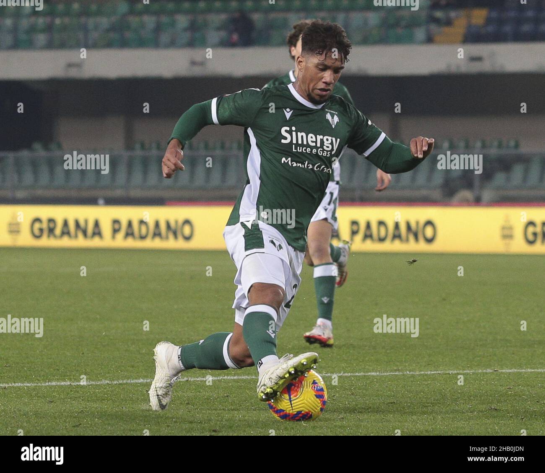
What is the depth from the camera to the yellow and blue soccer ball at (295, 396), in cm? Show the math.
Edge pixels: (272, 414), (324, 382)
Real size parallel to the image plane ~ 26.8 cm
Size in pixels = sqrt((324 - 272)**2 + (414 - 382)**2) = 61 px
Focal length ~ 1080 px
Distance from the camera = focal length * real size / size in pixels = 1080 * 26.8 / 61 = 474.5 cm
